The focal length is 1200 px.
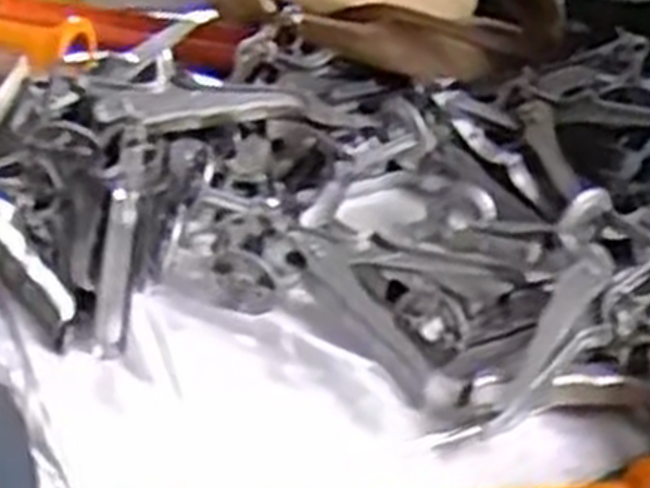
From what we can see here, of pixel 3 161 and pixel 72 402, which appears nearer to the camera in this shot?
pixel 72 402

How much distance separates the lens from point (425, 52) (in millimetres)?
848

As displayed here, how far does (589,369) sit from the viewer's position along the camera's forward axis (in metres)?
0.615

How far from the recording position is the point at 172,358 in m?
0.621

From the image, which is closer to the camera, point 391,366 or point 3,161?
point 391,366

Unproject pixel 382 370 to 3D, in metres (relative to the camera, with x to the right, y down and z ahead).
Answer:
(0.030, 0.064, 0.615)

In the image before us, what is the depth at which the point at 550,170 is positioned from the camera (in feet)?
2.593

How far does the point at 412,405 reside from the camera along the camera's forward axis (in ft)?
2.006

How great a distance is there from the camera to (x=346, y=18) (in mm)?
817

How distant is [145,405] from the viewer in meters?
0.600

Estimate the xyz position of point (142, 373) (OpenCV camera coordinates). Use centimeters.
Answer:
(-9.0, 6.4, 61.1)

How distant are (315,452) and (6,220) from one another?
24.3 centimetres

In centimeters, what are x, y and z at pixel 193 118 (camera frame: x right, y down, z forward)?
(-8.2, -7.8, 74.7)

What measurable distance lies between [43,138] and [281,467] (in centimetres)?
25.4

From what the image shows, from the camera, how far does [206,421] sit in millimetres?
597

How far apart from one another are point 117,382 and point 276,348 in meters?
0.083

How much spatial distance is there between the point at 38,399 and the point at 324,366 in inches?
5.57

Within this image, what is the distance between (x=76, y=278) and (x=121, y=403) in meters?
0.087

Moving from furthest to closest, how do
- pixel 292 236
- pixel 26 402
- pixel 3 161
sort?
pixel 3 161 > pixel 292 236 > pixel 26 402

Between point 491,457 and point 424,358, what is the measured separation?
7.2cm

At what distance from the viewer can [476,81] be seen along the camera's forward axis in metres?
0.870

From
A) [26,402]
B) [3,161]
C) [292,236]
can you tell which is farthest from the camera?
[3,161]
